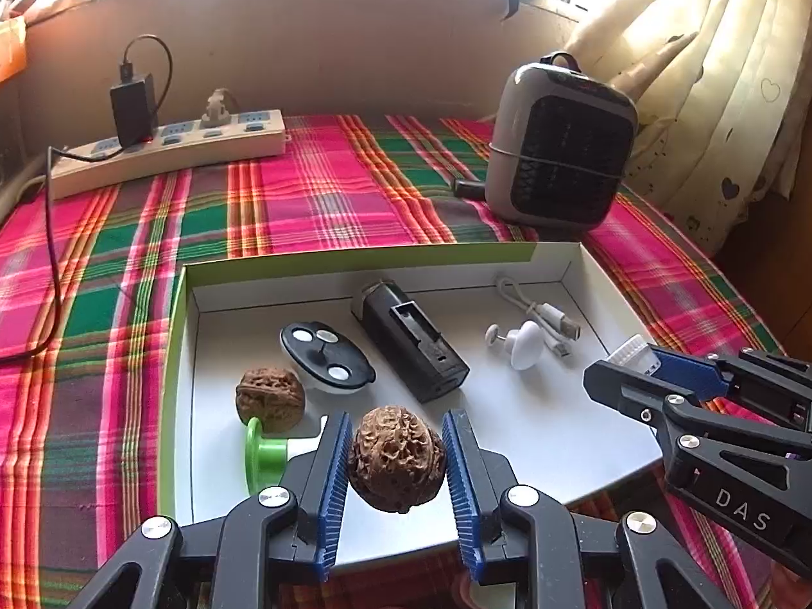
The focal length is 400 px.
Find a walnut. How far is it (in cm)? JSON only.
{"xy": [397, 459], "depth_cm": 9.7}
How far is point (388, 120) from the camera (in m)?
0.453
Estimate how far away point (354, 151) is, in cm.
36.9
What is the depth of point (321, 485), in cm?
8.3
